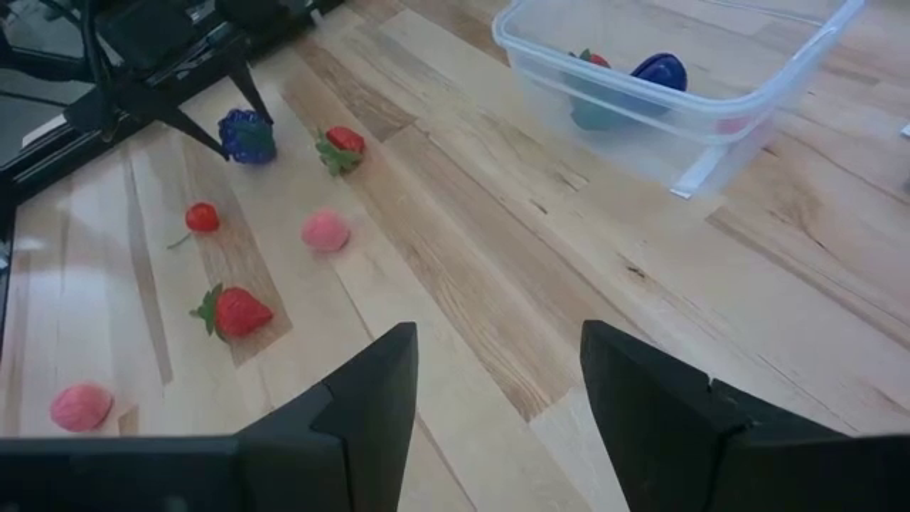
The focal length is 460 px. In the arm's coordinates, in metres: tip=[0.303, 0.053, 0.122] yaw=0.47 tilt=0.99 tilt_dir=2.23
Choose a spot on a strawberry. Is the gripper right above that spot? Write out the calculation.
Strawberry: pixel (232, 312)
Spot straight below the gripper: (559, 459)
Offset right in the image ≈ -0.202 m
Offset up in the image ≈ 0.097 m
Image right, in the arm's axes = (cos(yaw), sin(yaw)) = (cos(0.47), sin(0.47)) = (0.892, 0.453)
Image up, in the arm's axes = (-sin(yaw), cos(yaw)) = (-0.453, 0.892)
Move = offset right × image right + offset up × image up = -0.202 × (0.892, 0.453) + 0.097 × (-0.453, 0.892) = (-0.224, -0.005) m
Target = tip + move = (0.303, 0.053) + (-0.224, -0.005) = (0.079, 0.048) m
Distance to move = √((-0.224)² + (-0.005)²) = 0.224 m
Lined up (within 0.02 m)? 0.224 ≥ 0.02, so no
